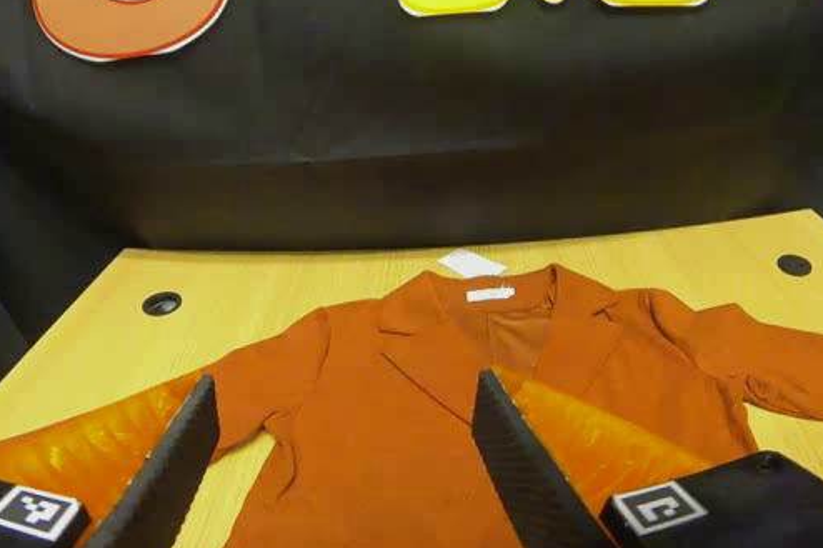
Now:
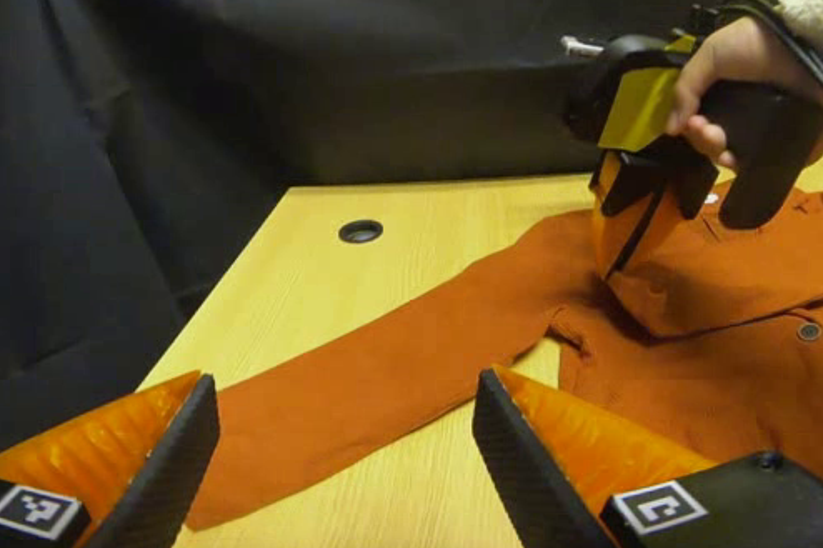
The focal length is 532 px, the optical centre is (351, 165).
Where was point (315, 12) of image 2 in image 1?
[106, 106]
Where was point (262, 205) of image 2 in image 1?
[95, 265]
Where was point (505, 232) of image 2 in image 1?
[283, 316]
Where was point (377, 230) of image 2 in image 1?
[176, 303]
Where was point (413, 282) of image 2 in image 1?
[187, 361]
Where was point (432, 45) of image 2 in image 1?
[210, 135]
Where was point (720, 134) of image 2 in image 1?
moved
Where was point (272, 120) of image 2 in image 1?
[89, 193]
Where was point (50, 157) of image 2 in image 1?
out of view
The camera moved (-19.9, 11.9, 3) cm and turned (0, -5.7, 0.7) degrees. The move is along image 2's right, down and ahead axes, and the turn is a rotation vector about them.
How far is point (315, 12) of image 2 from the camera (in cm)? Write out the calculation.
Same point in image 1: (106, 106)
Lens distortion: too large to triangulate
Depth ≈ 59.6 cm
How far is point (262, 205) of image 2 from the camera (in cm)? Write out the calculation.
Same point in image 1: (95, 265)
Lens distortion: too large to triangulate
Depth ≈ 78.9 cm
